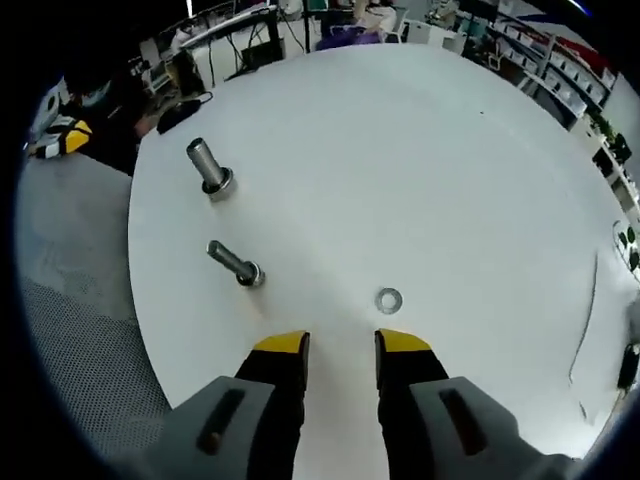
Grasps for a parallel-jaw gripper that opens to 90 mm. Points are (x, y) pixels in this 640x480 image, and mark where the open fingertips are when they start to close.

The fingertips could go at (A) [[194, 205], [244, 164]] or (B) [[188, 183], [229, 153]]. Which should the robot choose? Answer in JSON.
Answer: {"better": "B", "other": "misses"}

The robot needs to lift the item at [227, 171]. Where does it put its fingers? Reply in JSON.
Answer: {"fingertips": [[192, 179], [224, 157]]}

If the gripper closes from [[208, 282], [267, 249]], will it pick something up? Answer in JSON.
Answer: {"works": true}

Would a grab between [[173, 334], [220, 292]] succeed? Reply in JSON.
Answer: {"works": false, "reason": "misses"}

